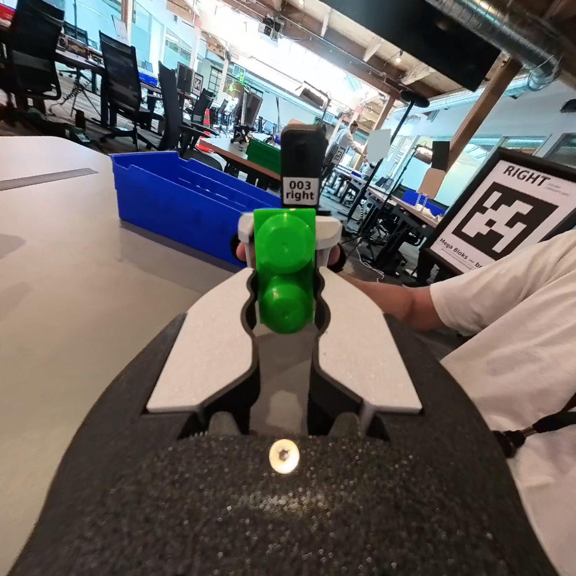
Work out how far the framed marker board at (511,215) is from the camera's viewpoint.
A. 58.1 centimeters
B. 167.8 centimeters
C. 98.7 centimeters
A

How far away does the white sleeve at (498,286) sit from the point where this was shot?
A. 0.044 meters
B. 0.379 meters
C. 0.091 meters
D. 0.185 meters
B

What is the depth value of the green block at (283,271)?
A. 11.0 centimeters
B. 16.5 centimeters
A

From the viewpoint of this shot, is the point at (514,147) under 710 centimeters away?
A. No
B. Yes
B

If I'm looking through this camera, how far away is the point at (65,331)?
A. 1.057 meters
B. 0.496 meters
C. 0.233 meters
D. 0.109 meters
C

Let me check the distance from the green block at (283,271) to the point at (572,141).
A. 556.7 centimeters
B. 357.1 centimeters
A

